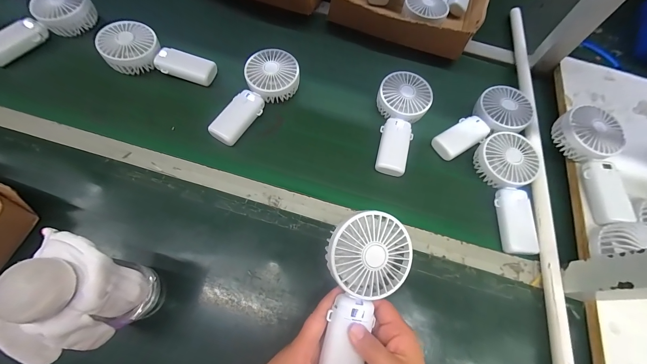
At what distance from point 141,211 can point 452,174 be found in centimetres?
45.0

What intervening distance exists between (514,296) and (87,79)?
3.065 feet

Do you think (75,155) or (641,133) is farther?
(641,133)

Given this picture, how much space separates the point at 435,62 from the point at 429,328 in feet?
1.595

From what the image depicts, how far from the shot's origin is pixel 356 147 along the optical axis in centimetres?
46.4

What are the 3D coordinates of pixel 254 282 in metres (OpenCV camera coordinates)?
(-0.086, 0.125, 0.344)

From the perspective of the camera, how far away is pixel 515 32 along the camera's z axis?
571 mm

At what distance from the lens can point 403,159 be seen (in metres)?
0.424

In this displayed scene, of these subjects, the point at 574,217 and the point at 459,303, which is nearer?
the point at 459,303

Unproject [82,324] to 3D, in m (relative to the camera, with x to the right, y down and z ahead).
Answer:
(-0.190, 0.113, 0.218)

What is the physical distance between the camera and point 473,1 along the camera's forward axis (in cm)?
60.3

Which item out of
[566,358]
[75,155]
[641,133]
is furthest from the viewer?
[641,133]

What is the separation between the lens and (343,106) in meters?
0.487

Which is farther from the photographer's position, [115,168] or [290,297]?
[115,168]

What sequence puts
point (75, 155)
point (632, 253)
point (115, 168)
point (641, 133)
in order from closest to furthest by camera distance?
point (632, 253)
point (115, 168)
point (75, 155)
point (641, 133)

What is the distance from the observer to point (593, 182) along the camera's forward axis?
0.391 m

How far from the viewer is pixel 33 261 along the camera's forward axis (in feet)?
0.663

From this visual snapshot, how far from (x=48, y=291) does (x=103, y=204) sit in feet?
0.680

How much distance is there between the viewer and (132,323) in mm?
305

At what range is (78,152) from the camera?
0.437m

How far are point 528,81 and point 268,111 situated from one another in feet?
1.560

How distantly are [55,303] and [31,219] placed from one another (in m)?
0.214

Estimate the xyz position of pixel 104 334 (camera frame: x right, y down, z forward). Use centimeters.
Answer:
(-19.2, 13.3, 24.1)
